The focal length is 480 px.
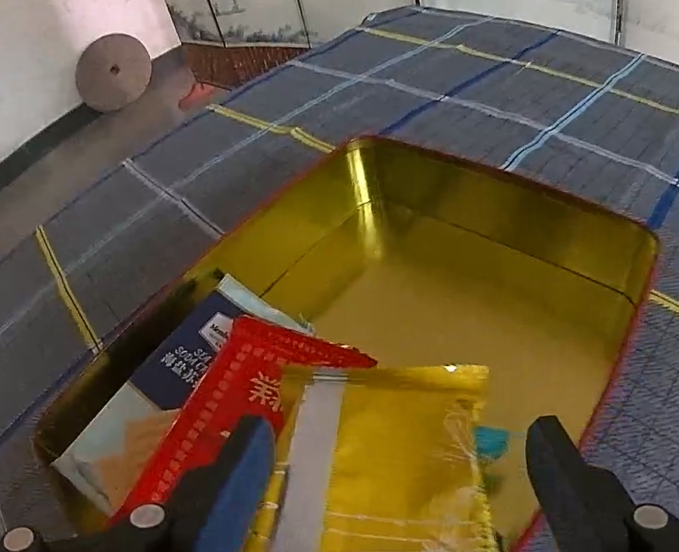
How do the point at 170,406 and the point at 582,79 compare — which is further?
the point at 582,79

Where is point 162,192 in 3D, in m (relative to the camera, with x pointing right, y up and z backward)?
(-0.147, 0.069, -0.371)

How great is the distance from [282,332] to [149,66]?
2870 millimetres

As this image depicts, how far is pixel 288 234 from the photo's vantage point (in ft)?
0.83

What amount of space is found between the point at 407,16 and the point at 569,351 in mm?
536

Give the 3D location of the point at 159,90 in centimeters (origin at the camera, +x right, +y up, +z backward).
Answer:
(-108.5, 108.5, -252.3)

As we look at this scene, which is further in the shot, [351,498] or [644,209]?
[644,209]

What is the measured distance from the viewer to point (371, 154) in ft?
0.86

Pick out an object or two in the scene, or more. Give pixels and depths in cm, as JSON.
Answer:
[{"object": "dark blue packet", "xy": [182, 354], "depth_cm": 18.9}, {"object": "red packet", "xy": [245, 401], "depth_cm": 16.2}, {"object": "yellow packet", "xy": [398, 502], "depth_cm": 11.2}, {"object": "round stone disc", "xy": [114, 71], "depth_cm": 239.1}, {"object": "gold tin", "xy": [484, 254], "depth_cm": 24.4}]

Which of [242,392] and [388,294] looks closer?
[242,392]

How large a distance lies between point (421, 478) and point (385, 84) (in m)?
0.38

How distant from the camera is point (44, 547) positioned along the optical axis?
0.06 m

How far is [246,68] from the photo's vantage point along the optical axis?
5.845 ft

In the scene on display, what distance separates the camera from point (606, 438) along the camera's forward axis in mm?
163

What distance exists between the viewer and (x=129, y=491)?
0.496ft

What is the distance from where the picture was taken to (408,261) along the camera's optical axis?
254 millimetres

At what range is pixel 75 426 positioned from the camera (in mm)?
181

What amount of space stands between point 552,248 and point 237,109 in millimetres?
348
